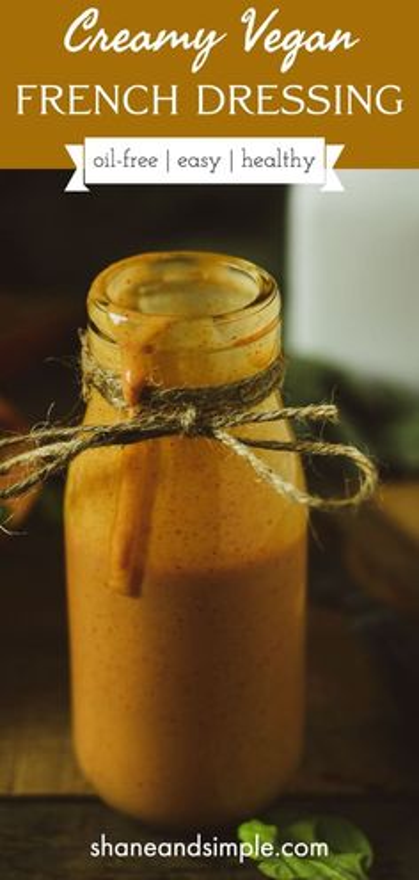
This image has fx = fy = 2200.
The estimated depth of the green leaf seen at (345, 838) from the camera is 578 mm.
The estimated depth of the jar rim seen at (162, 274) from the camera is 565 mm.
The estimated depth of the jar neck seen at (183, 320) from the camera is 531 mm.
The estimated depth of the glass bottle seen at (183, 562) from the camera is 550 mm.
